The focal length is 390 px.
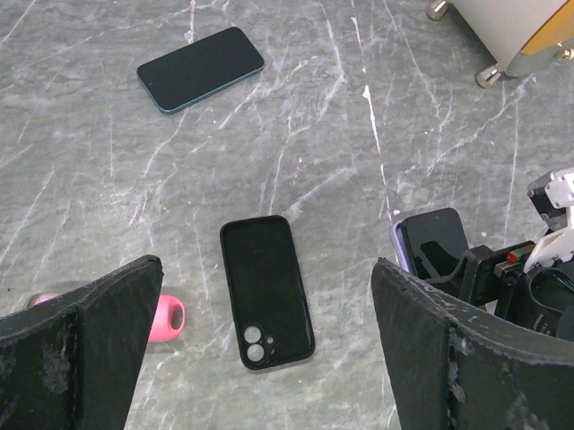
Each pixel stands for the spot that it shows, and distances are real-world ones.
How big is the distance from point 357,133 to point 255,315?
0.829 ft

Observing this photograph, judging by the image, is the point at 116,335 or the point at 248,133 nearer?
the point at 116,335

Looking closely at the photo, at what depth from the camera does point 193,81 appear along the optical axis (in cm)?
46.1

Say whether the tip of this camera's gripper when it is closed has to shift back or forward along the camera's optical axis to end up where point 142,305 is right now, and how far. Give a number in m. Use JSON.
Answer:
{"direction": "back", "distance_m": 0.021}

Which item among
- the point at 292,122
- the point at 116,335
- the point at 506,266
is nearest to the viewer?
the point at 116,335

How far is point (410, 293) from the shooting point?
4.15 inches

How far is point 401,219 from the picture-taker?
456 millimetres

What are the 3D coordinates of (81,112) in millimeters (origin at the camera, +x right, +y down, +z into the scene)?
(-234, -116, 433)

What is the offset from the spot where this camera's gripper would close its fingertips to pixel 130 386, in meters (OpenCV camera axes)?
(-0.040, 0.035, -0.030)

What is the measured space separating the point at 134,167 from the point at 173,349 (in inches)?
7.82

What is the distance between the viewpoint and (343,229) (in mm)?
441

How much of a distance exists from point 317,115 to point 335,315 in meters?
0.242

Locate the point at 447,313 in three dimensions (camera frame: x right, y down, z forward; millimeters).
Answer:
(37, 23, 89)

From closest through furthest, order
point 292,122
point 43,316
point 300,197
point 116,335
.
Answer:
point 43,316, point 116,335, point 300,197, point 292,122

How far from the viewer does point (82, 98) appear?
1.438 feet

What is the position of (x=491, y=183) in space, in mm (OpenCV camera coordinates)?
(259, -40, 493)

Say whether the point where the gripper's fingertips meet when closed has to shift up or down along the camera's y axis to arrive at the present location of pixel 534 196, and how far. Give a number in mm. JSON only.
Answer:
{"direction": "up", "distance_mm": 32}

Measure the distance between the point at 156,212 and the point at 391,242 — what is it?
10.37 inches

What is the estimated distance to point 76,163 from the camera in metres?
0.414

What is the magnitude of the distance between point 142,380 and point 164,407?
33 mm

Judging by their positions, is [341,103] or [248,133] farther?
[341,103]

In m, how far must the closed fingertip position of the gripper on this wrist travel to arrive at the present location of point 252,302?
0.258

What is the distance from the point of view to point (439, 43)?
1.815ft

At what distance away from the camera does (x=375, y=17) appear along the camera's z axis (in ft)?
1.802

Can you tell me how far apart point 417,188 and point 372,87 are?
0.148m

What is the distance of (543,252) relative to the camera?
0.286 meters
